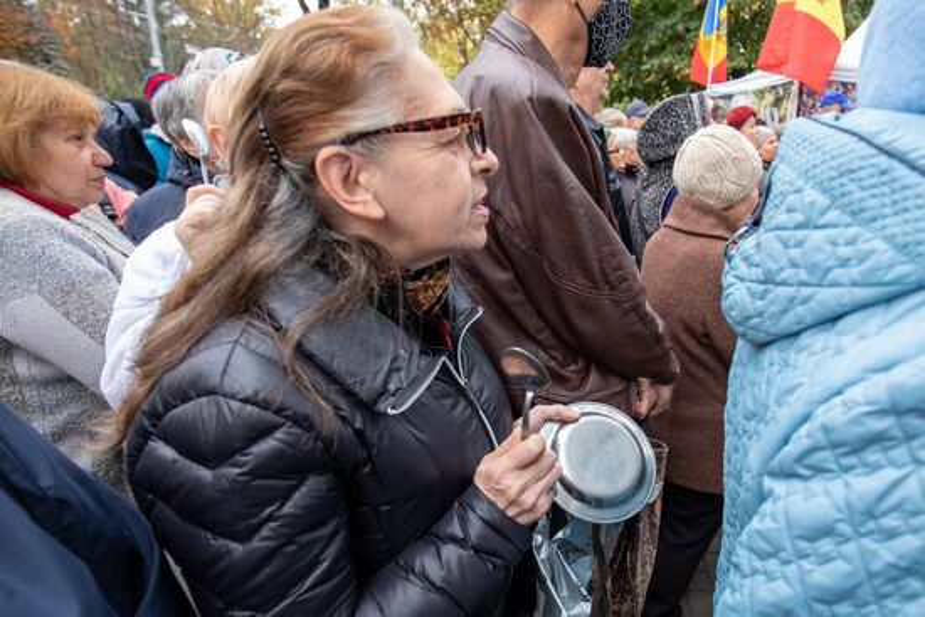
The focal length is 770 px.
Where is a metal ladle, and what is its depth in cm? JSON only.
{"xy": [525, 379], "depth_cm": 95.9}
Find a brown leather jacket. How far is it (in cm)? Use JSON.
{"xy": [554, 234], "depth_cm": 113.0}
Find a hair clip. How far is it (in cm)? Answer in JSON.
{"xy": [268, 142], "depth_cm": 77.9}
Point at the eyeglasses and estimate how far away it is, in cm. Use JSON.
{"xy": [434, 125], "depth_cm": 80.3}
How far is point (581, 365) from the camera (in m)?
1.220
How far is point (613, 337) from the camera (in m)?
1.166
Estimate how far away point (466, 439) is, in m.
0.820
